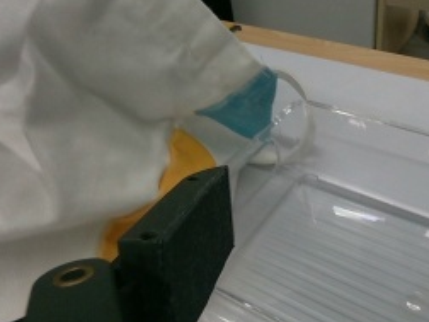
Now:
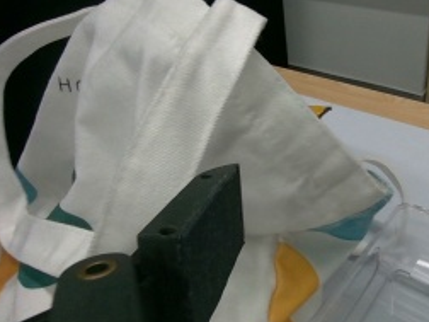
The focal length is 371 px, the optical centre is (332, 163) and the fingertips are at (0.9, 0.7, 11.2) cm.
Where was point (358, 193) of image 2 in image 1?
[235, 64]
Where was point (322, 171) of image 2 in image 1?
[198, 40]
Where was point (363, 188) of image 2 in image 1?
[240, 58]
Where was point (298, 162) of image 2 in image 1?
[174, 31]
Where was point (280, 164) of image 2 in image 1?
[156, 33]
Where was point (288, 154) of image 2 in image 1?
[163, 22]
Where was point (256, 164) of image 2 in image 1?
[130, 32]
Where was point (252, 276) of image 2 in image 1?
[144, 153]
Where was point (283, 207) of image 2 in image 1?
[166, 79]
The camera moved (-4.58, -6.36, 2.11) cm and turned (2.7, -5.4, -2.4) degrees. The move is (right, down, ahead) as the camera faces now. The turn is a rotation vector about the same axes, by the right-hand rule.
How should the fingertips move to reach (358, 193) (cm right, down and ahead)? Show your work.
Match in image 1: (235, 64)
Lens distortion: small
With the camera's turn undone = (235, 64) rotated by (-2.7, 5.4, 2.4) degrees = (276, 81)
Parallax in y = 81 − 193 = -112 px
Pixels from centre = 81 − 163 = -82 px
Depth = (focal length × move down − pixels from centre × move ahead) ÷ parallax = (371 × (-6.36) − (-82) × 2.11) ÷ (-112) = (-2359.56 − (-173.02)) ÷ (-112) = -2186.54 ÷ (-112) = 19.5 cm
Right of the camera = (x − centre x) × depth ÷ focal length = (358 − 332) × 19.5 ÷ 371 = 1.4 cm
Down from the camera = (y − centre y) × depth ÷ focal length = (193 − 163) × 19.5 ÷ 371 = 1.6 cm
From the fingertips = (right, down, depth) − fingertips = (1.4, 1.6, 19.5) − (0.9, 0.7, 11.2) = (0.5, 0.9, 8.3) cm
Would closing now pinch that exact spot? no
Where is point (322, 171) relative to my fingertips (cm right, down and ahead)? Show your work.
Match in image 1: (198, 40)
Lens distortion: small
With the camera's turn undone = (198, 40) rotated by (-2.7, 5.4, 2.4) degrees = (243, 58)
Parallax in y = 58 − 171 = -113 px
Pixels from centre = 58 − 163 = -105 px
Depth = (focal length × move down − pixels from centre × move ahead) ÷ parallax = (371 × (-6.36) − (-105) × 2.11) ÷ (-113) = (-2359.56 − (-221.55)) ÷ (-113) = -2138.01 ÷ (-113) = 18.9 cm
Right of the camera = (x − centre x) × depth ÷ focal length = (322 − 332) × 18.9 ÷ 371 = -0.5 cm
Down from the camera = (y − centre y) × depth ÷ focal length = (171 − 163) × 18.9 ÷ 371 = 0.4 cm
From the fingertips = (right, down, depth) − fingertips = (-0.5, 0.4, 18.9) − (0.9, 0.7, 11.2) = (-1.4, -0.3, 7.7) cm
Would closing now pinch that exact spot? no
